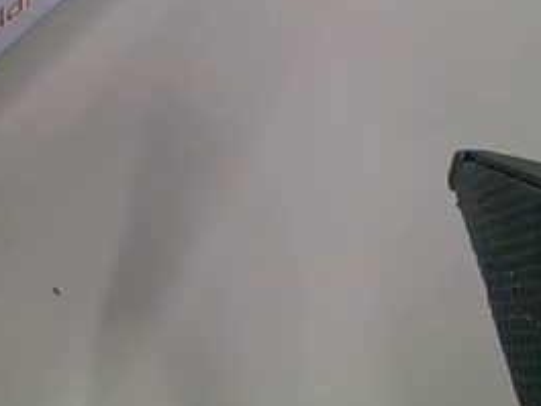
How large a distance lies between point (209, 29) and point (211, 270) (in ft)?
0.22

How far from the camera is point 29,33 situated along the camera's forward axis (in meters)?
0.19

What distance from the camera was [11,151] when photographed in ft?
0.58

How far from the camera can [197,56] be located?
20.2cm

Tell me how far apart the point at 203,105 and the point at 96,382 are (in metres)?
0.07

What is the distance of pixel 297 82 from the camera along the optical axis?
204mm

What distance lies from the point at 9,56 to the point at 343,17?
8.9cm

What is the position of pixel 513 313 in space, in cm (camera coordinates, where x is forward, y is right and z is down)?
(9.7, 2.6, 1.2)

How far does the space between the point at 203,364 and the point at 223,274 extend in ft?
0.07

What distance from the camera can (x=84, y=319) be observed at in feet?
0.54

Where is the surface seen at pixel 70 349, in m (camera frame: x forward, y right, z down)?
(0.160, -0.040, 0.029)

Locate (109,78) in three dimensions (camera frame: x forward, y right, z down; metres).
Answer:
(0.192, -0.039, -0.030)

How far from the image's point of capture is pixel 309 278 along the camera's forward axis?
179mm

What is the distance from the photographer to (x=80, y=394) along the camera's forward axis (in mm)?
157

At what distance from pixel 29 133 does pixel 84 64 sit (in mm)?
24

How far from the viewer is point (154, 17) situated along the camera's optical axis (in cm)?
20.4

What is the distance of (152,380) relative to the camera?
0.528 feet

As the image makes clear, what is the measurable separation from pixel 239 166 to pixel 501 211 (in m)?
0.10
